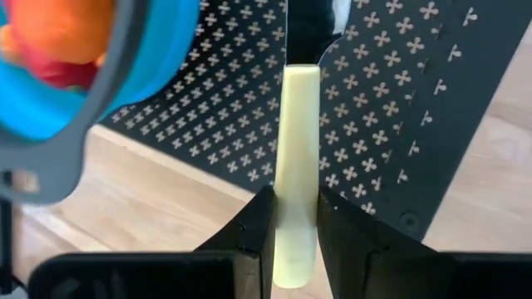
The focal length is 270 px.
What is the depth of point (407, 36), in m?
0.130
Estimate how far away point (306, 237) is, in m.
0.102
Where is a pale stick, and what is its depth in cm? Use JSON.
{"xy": [297, 167], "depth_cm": 9.8}
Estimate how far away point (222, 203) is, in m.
0.358
